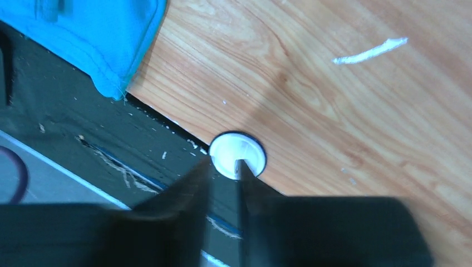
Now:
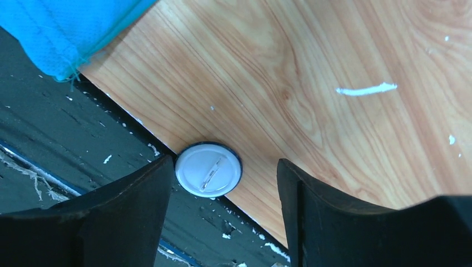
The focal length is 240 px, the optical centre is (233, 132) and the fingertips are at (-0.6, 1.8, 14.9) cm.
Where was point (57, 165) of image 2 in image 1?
[136, 163]
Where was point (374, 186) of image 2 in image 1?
[422, 156]
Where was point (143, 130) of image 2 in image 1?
[181, 129]
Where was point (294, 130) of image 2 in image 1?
[303, 110]
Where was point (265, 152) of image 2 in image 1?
[283, 134]
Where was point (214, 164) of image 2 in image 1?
[239, 150]
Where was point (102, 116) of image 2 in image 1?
[152, 123]
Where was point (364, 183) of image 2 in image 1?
[406, 155]
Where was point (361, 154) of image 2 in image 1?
[390, 123]
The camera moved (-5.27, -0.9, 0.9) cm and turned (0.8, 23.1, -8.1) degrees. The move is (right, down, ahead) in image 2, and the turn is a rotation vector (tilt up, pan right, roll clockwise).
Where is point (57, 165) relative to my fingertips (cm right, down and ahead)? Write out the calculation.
Same point in image 1: (136, 163)
Lens distortion: small
Corrected for the turn = (136, 163) rotated by (-0.8, -23.1, 8.1) degrees = (-13, 150)
Disparity in x = -13 - 57 = -70 px
Pixels from centre = -13 - 233 = -246 px
Depth = (focal length * move right - pixels from centre * move ahead) / disparity = (240 * (-5.27) - (-246) * 0.9) / (-70) = (-1264.8 - (-221.4)) / (-70) = -1043.4 / (-70) = 14.9 cm
Right of the camera ~ -11.1 cm
Down from the camera ~ 2.1 cm
Offset = (right, down, depth) - fingertips = (-11.1, 2.1, 14.9) - (-0.6, 1.8, 14.9) = (-10.5, 0.3, 0.0) cm
Would closing now pinch that exact spot? no
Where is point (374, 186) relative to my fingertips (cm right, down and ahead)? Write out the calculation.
Same point in image 1: (422, 156)
Lens distortion: small
Corrected for the turn = (422, 156) rotated by (-0.8, -23.1, 8.1) degrees = (294, 170)
Disparity in x = 294 - 374 = -80 px
Pixels from centre = 294 - 233 = 61 px
Depth = (focal length * move right - pixels from centre * move ahead) / disparity = (240 * (-5.27) - 61 * 0.9) / (-80) = (-1264.8 - 54.9) / (-80) = -1319.7 / (-80) = 16.5 cm
Right of the camera = (x - centre x) * depth / focal length = (374 - 233) * 16.5 / 240 = 9.7 cm
Down from the camera = (y - centre y) * depth / focal length = (186 - 132) * 16.5 / 240 = 3.7 cm
Offset = (right, down, depth) - fingertips = (9.7, 3.7, 16.5) - (-0.6, 1.8, 14.9) = (10.3, 1.9, 1.6) cm
Would closing now pinch that exact spot? no
